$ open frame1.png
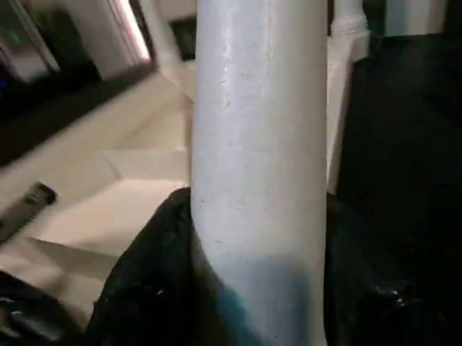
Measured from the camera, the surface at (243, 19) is 2.8 inches away.
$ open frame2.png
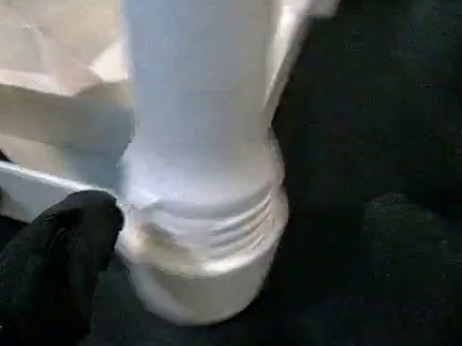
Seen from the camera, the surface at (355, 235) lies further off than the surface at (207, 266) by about 2.4 inches.
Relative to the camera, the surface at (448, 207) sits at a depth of 8.7 inches.
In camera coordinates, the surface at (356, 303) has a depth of 6.9 inches.
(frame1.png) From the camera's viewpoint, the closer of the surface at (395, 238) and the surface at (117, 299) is the surface at (117, 299).
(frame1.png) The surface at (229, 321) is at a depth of 2.9 inches.
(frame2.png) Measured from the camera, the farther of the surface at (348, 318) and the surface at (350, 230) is the surface at (350, 230).
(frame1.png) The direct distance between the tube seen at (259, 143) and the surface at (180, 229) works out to 1.2 inches.
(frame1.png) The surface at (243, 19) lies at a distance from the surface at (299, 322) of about 3.1 inches.
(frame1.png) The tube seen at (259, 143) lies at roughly 2.8 inches from the camera.
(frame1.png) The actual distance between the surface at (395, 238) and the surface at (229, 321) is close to 6.9 inches.
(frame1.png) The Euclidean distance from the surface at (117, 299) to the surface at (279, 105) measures 2.2 inches.
